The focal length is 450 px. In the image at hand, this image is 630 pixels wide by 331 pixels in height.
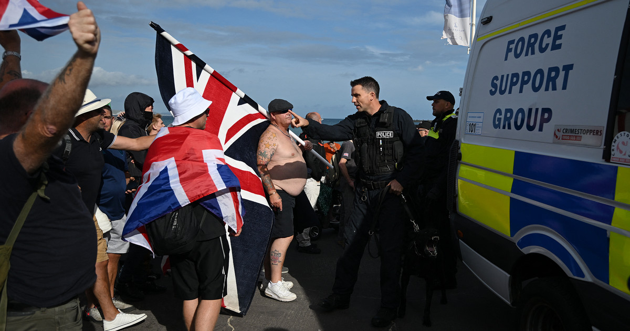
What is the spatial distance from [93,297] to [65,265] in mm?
2402

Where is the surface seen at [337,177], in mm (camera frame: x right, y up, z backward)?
(315, -174, -6379)

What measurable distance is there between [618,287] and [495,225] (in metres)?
1.06

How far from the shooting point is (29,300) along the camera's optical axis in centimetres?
182

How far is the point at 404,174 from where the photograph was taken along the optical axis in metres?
3.96

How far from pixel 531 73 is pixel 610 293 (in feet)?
4.48

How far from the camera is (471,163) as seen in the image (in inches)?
138

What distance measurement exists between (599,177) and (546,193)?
411 millimetres

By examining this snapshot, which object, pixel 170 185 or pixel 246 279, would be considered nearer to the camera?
pixel 170 185

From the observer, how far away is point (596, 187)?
2203 mm

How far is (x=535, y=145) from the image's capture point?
273 centimetres

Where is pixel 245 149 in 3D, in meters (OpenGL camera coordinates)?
(-0.63, 0.15, -4.12)

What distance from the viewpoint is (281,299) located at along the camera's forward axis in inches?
177

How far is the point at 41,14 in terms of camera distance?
1705mm

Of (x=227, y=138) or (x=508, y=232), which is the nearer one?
(x=508, y=232)

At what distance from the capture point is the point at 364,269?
18.1 ft

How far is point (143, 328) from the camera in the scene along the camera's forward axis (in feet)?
12.9

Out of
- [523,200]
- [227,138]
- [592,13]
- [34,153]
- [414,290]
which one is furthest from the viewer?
[414,290]

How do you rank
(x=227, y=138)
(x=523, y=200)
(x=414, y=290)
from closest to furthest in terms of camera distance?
(x=523, y=200) → (x=227, y=138) → (x=414, y=290)

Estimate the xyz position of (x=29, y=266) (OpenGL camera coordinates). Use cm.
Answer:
(-115, -40, -182)

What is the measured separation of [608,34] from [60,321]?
2874 millimetres

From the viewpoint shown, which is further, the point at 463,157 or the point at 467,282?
the point at 467,282

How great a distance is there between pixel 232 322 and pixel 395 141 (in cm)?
216
